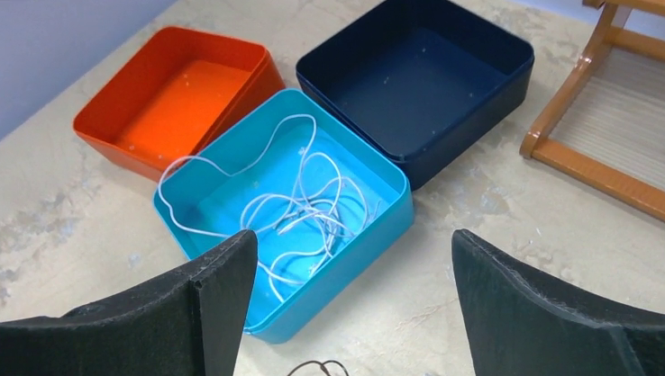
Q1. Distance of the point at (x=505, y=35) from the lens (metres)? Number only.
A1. 0.383

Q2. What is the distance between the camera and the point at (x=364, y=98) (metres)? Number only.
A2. 0.456

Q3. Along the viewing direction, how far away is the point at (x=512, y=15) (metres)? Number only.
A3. 0.471

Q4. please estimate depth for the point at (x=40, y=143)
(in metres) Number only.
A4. 0.558

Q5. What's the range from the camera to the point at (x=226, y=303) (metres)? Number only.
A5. 0.117

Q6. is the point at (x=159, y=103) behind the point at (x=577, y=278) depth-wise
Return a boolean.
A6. true

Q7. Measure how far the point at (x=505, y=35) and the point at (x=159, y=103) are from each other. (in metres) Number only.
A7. 0.433

